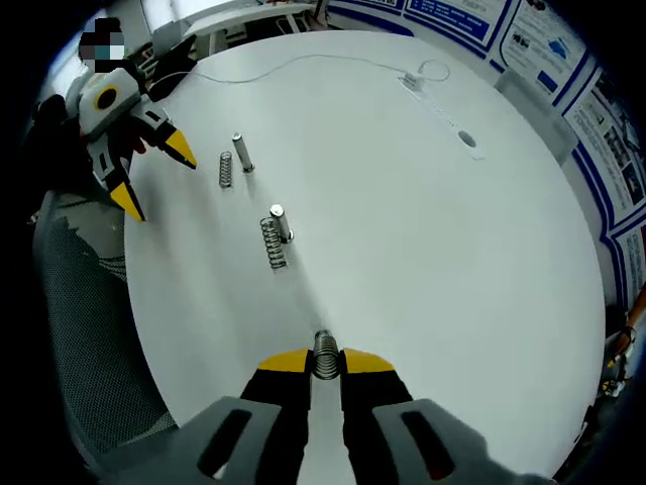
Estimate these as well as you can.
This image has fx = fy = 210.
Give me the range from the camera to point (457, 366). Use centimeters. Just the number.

18.4

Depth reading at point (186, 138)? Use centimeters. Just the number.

26.4

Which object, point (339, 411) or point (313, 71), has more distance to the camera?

point (313, 71)

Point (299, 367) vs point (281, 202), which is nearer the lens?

point (299, 367)

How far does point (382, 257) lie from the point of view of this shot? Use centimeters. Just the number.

21.8

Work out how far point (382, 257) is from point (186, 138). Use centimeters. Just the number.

35.5

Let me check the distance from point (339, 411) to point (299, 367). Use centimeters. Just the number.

14.2

